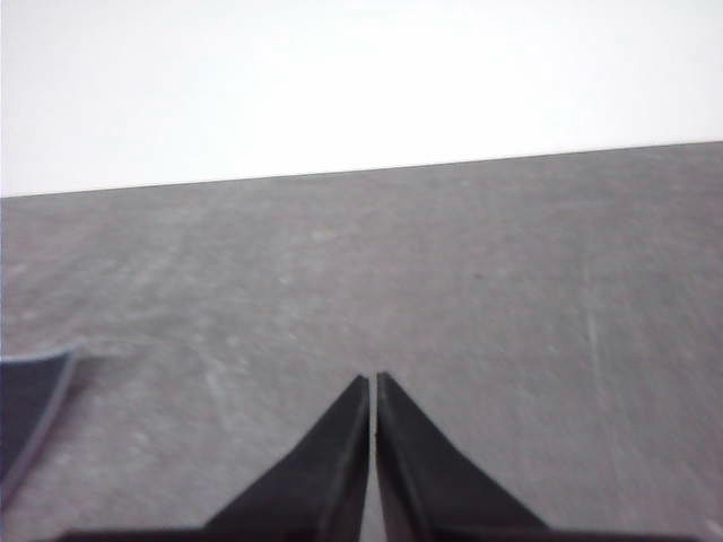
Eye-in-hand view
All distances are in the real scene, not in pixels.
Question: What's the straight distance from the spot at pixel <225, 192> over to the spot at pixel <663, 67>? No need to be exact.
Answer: About 590 millimetres apart.

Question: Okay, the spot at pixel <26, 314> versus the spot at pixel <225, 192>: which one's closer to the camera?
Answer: The closer one is the spot at pixel <26, 314>.

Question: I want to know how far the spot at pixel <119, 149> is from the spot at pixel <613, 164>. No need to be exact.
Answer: It comes to 686 millimetres.

